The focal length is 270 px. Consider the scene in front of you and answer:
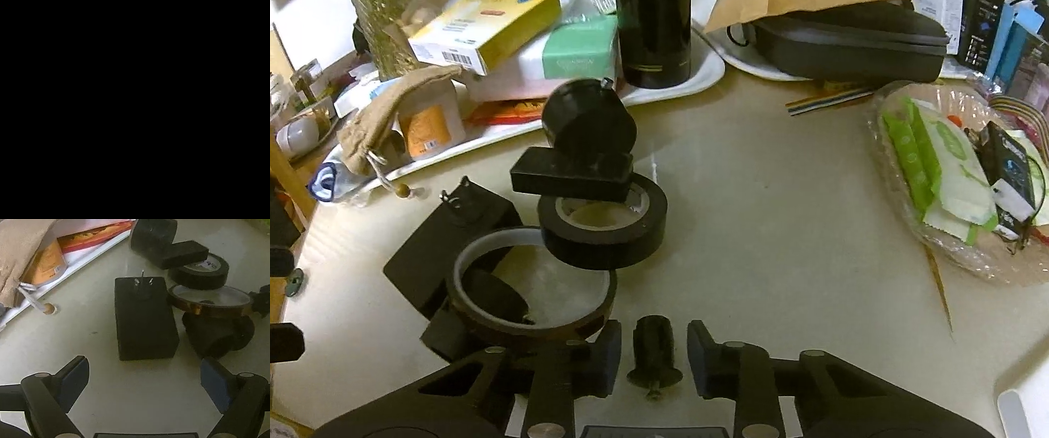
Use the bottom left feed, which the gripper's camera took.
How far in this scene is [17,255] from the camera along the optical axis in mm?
220

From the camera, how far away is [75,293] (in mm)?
294

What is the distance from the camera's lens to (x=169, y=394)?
0.234 meters

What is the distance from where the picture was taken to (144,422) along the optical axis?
0.714 ft

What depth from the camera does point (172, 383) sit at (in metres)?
0.241

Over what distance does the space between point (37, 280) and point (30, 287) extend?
30 millimetres

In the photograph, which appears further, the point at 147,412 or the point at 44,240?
the point at 44,240

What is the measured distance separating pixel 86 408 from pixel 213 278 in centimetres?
18.8

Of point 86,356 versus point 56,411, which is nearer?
point 56,411

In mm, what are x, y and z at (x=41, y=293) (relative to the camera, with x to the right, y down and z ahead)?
(-98, -36, 262)

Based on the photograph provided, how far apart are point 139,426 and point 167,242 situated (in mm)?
207

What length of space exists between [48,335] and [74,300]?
51 millimetres

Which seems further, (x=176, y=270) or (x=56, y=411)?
(x=176, y=270)

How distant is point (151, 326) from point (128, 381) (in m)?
0.055

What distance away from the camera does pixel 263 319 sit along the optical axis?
29.0 centimetres

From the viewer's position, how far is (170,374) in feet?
0.805

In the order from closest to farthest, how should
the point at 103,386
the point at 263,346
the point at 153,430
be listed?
the point at 153,430 < the point at 103,386 < the point at 263,346

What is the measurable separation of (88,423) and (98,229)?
0.838 feet

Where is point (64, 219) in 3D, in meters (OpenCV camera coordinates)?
(-0.088, -0.132, 0.297)

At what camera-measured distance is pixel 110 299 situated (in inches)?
11.47

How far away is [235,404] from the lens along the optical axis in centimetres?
8.1

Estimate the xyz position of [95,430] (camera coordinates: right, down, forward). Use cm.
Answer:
(-3.4, 8.7, 21.0)

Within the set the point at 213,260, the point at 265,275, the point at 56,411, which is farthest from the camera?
the point at 265,275
